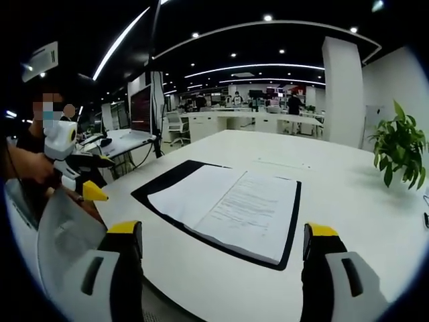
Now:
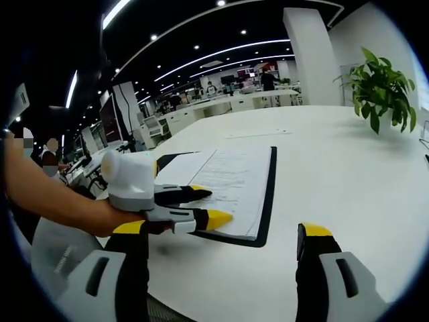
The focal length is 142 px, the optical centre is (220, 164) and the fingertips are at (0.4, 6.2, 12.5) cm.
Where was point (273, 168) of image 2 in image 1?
[297, 203]
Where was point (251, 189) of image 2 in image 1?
[279, 220]
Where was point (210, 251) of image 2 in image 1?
[236, 267]
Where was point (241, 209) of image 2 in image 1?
[270, 236]
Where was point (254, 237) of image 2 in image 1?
[277, 262]
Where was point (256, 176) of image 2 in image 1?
[283, 209]
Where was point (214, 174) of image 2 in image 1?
[245, 196]
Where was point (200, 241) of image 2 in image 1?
[225, 256]
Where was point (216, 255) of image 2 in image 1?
[241, 271]
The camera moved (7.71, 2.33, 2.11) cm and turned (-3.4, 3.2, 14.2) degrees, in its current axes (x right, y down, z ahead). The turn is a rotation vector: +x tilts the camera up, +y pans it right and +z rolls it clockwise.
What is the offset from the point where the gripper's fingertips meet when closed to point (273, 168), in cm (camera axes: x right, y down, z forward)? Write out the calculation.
In image 1: (297, 203)
Lens distortion: too large to triangulate
Depth by eye ≈ 32.3 cm
Right of the camera ≈ 12.6 cm
Down from the camera ≈ 1.1 cm
Offset = (right, down, depth) - fingertips = (12.6, 1.1, 32.3) - (0.4, 6.2, 12.5) = (12.2, -5.1, 19.8) cm
Would the fingertips close on that exact spot? no
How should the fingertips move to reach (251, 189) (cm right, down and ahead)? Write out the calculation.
In image 1: (279, 220)
Lens distortion: too large to triangulate
Depth by eye ≈ 26.7 cm
Right of the camera ≈ 6.1 cm
Down from the camera ≈ 4.9 cm
Offset = (right, down, depth) - fingertips = (6.1, 4.9, 26.7) - (0.4, 6.2, 12.5) = (5.7, -1.3, 14.2) cm
Would the fingertips close on that exact spot? no
